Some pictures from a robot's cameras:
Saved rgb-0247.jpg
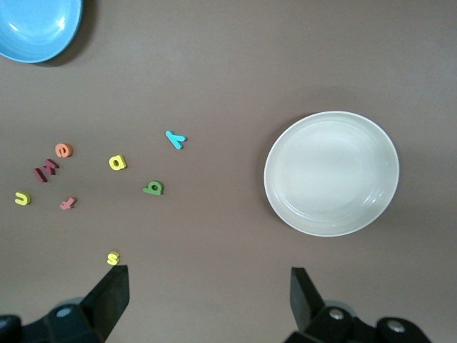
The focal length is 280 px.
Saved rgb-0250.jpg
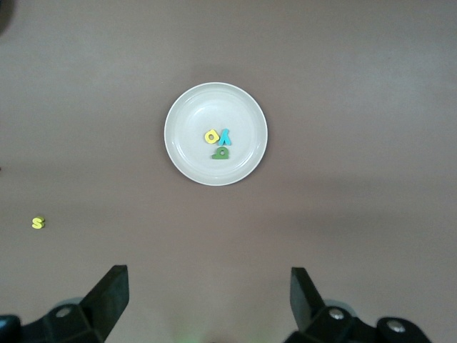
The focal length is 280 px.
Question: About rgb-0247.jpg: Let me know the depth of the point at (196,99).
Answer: approx. 43.8cm

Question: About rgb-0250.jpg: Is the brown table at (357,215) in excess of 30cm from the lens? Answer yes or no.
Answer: yes

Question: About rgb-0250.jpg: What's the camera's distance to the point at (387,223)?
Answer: approx. 59.7cm

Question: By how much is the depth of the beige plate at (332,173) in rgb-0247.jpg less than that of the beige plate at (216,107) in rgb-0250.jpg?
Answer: 10.3cm

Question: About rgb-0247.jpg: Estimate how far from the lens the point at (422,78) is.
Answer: approx. 38.8cm

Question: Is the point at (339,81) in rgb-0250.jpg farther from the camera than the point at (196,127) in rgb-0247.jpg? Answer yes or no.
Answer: yes

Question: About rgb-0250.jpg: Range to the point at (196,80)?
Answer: approx. 53.1cm

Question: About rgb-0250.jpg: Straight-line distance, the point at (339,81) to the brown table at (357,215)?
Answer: approx. 28.3cm

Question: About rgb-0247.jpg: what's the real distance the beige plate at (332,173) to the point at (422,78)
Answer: approx. 18.1cm

